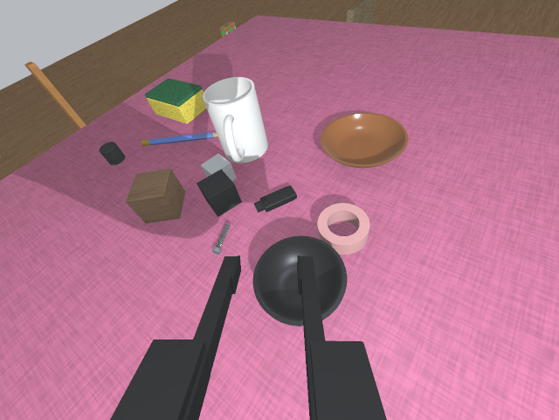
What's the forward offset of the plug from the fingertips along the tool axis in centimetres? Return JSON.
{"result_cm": 18}
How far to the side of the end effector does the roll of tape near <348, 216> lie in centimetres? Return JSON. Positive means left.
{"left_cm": -7}
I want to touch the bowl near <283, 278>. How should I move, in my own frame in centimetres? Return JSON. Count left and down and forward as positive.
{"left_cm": -1, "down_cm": 9, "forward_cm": 10}
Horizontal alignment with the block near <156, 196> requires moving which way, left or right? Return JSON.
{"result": "left"}
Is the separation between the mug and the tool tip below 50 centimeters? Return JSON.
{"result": true}
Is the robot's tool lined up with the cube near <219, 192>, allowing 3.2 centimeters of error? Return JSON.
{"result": false}
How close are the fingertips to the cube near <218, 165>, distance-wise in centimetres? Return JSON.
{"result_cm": 24}
